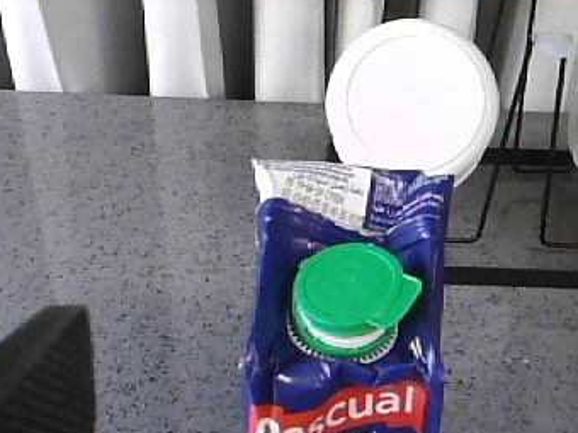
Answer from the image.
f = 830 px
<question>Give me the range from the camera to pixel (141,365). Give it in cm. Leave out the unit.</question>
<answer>46.4</answer>
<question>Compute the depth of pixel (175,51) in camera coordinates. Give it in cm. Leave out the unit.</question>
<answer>64.6</answer>
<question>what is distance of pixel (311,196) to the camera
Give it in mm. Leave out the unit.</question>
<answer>251</answer>
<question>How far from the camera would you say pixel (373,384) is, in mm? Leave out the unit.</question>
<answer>229</answer>
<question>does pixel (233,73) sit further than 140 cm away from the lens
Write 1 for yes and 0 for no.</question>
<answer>0</answer>
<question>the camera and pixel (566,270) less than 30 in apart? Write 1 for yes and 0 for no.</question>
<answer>1</answer>
